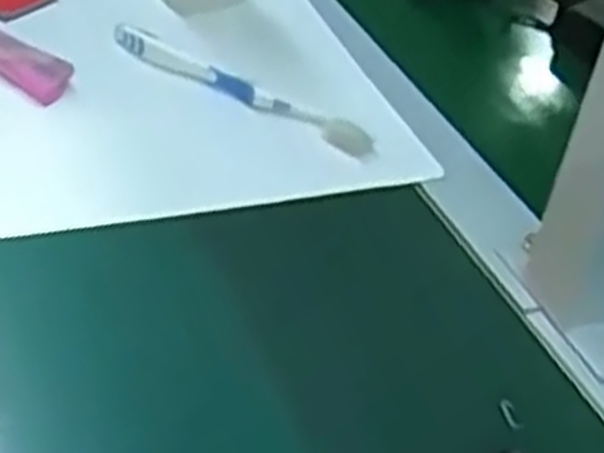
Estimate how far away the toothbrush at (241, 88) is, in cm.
63.5
